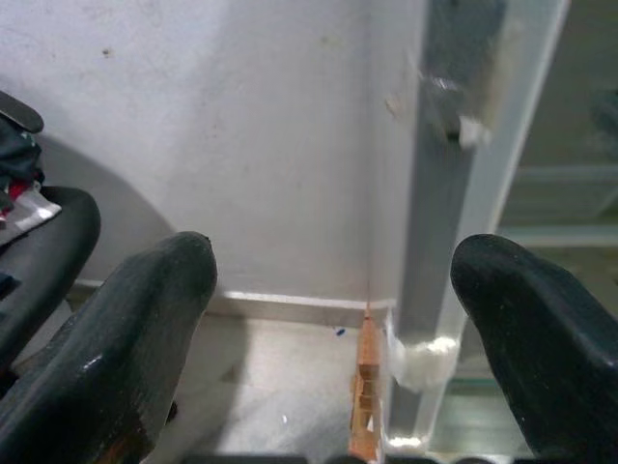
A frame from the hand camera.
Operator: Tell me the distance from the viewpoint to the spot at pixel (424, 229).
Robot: 0.14 metres
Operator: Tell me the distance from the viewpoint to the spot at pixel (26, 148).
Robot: 0.60 metres
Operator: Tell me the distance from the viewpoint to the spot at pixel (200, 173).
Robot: 0.74 metres
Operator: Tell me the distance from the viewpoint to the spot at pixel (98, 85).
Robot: 0.64 metres
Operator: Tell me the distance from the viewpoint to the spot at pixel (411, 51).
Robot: 0.11 metres
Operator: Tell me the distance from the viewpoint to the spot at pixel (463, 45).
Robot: 0.10 metres
